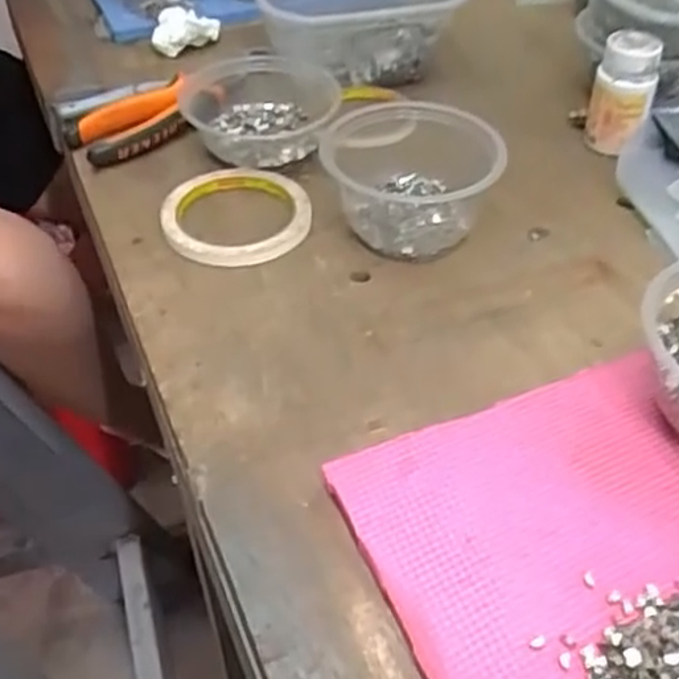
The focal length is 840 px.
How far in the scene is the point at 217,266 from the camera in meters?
0.53

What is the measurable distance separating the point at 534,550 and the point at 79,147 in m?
0.44

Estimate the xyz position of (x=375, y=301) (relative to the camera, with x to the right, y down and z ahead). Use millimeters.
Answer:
(23, -23, 511)

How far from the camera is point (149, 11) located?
75.1 centimetres

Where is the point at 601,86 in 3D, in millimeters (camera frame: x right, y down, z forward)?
(193, -186, 597)

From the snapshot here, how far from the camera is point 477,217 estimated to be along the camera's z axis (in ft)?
1.84

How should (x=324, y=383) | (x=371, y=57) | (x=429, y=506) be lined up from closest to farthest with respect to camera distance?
(x=429, y=506) → (x=324, y=383) → (x=371, y=57)

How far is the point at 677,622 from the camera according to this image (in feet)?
1.12

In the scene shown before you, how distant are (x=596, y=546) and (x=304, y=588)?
133 mm

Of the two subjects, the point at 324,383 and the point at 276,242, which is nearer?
the point at 324,383

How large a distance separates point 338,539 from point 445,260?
20.9 centimetres

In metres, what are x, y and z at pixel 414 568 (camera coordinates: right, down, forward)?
(0.033, 0.101, 0.372)

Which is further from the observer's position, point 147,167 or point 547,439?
point 147,167

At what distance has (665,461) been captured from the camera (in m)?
0.41

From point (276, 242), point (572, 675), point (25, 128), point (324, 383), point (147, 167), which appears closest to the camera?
point (572, 675)

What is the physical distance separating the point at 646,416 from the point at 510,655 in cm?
15.3

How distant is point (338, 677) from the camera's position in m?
0.35

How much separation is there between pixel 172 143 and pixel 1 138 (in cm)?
41.6

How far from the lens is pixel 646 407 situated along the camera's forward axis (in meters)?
0.43

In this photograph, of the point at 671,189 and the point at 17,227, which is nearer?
the point at 671,189

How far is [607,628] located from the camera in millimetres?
350

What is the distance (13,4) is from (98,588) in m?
0.70

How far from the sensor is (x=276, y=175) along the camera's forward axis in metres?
0.59
